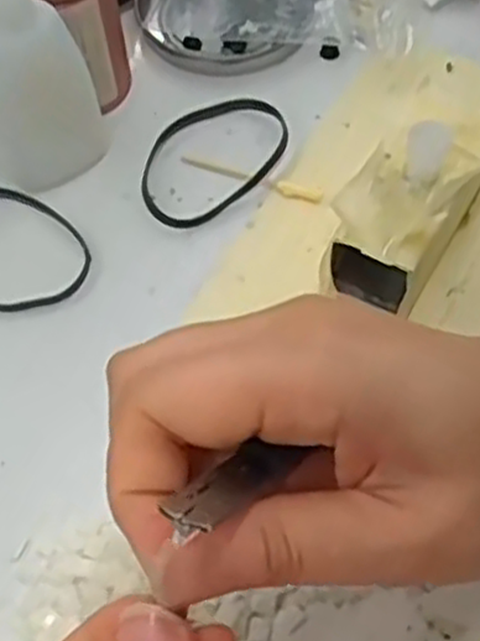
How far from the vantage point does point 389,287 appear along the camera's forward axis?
0.971 ft

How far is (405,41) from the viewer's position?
14.41 inches

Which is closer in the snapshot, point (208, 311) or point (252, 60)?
point (208, 311)

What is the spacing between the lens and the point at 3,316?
1.001 ft

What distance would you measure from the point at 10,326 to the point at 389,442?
0.18 metres

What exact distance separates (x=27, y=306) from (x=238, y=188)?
9.4 cm

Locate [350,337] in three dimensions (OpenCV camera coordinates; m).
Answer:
(0.023, 0.004, 0.173)

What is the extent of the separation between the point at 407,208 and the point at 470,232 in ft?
0.16

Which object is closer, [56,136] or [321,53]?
[56,136]

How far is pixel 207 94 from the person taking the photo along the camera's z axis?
0.36 metres

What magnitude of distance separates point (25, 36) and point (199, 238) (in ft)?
0.30

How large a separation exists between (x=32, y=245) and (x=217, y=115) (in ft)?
0.31

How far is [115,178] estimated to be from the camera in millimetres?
342

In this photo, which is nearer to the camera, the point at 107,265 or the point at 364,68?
the point at 107,265

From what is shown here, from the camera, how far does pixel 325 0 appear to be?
37.7 centimetres

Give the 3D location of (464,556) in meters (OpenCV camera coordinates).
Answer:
(0.048, 0.051, 0.174)

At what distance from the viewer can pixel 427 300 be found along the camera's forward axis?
30.5cm

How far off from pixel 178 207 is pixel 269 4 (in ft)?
0.39

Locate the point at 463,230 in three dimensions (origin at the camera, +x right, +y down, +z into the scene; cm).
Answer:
(8.4, -3.3, 31.9)

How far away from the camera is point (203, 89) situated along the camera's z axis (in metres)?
0.37

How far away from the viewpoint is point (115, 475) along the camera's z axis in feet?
0.58
